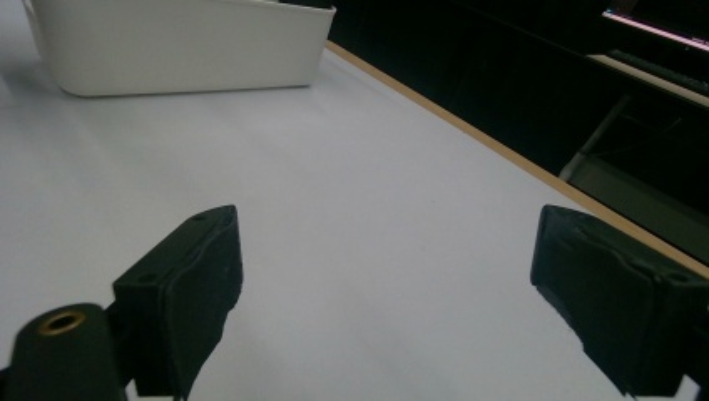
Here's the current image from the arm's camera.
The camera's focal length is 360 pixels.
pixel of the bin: x=179, y=45
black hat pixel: Not found
